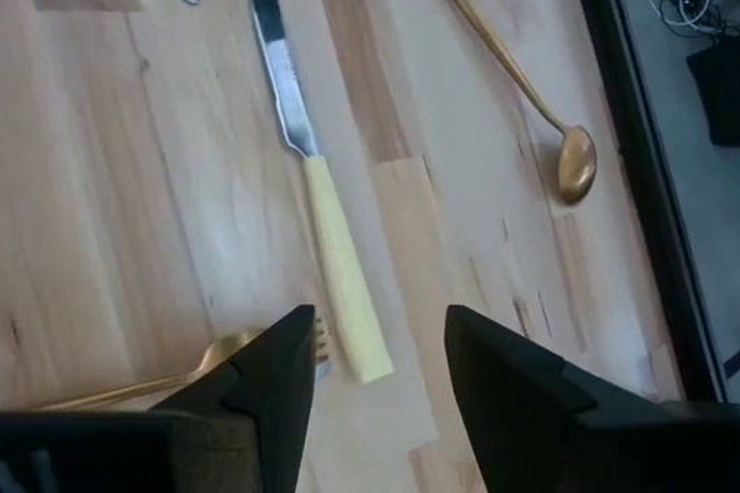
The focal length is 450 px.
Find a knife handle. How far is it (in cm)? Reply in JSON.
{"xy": [357, 326], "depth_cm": 22.1}
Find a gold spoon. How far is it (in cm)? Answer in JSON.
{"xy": [577, 161], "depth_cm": 29.4}
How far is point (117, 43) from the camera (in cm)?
18.9
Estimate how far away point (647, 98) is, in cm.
33.0
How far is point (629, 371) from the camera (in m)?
0.311
